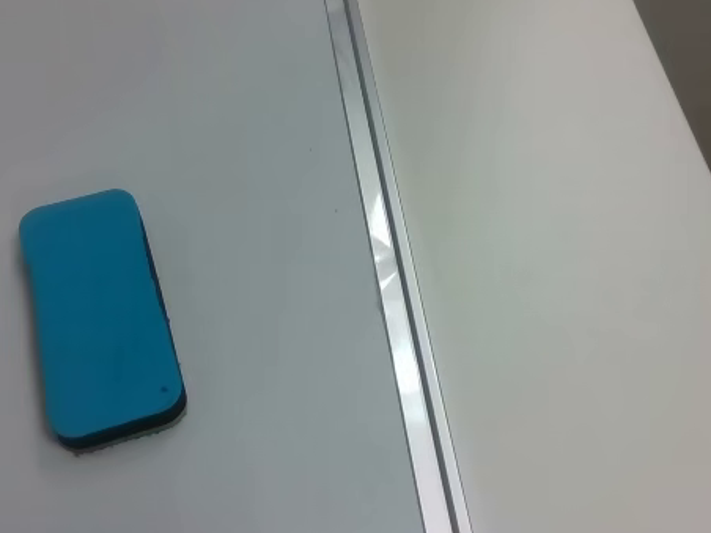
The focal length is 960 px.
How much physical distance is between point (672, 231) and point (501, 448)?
0.140 metres

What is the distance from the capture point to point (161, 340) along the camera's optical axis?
0.385 meters

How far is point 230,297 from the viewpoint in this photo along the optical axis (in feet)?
1.351

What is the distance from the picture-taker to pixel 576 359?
1.313 ft

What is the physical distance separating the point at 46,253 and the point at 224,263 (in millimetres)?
74

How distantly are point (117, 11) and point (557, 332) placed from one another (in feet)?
0.951

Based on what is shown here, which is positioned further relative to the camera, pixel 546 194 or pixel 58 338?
pixel 546 194

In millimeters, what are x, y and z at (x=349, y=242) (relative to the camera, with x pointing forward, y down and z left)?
(431, -11, 2)

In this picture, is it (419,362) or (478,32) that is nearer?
(419,362)

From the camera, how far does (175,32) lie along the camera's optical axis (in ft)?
1.660

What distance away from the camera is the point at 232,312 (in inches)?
16.06

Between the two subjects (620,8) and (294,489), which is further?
(620,8)

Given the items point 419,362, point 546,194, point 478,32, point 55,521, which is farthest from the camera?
point 478,32

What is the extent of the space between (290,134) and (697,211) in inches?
7.71

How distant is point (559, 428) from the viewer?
1.254 ft

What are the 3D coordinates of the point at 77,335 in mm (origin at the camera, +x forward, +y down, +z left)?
(384, 28, 111)

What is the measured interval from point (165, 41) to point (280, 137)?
0.298 ft

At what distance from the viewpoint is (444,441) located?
1.239ft

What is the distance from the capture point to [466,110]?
48.0 centimetres

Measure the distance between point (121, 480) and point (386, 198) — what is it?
0.566 ft

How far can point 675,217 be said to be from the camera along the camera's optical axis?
44.5 cm

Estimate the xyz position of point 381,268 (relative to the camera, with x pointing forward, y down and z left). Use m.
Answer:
(0.424, 0.001, -0.012)

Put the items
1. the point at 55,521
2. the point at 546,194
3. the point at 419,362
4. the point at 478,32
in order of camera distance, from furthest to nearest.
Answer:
the point at 478,32, the point at 546,194, the point at 419,362, the point at 55,521
